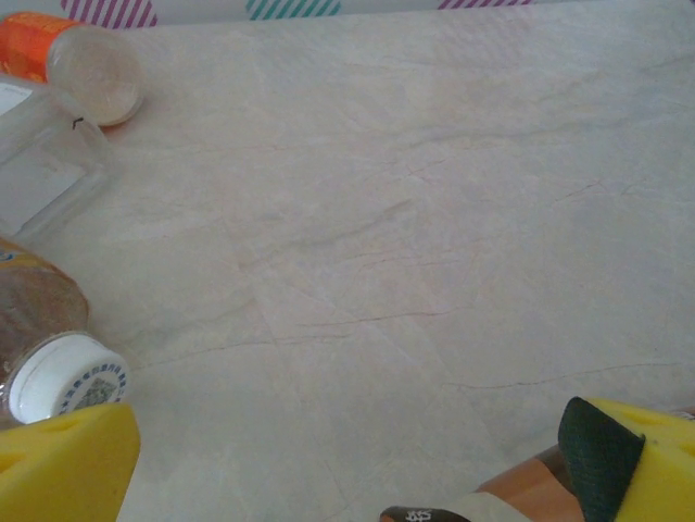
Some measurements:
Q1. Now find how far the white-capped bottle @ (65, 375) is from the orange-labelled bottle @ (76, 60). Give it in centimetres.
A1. Approximately 21.6 centimetres.

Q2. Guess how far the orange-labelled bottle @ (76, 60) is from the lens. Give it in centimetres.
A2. Approximately 25.6 centimetres.

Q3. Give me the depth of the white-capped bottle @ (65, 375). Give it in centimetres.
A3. Approximately 12.8 centimetres.

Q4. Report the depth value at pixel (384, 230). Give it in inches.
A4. Approximately 8.5 inches.

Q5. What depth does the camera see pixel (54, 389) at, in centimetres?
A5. Approximately 12.5 centimetres.

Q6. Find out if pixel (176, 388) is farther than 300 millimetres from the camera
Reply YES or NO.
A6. NO.

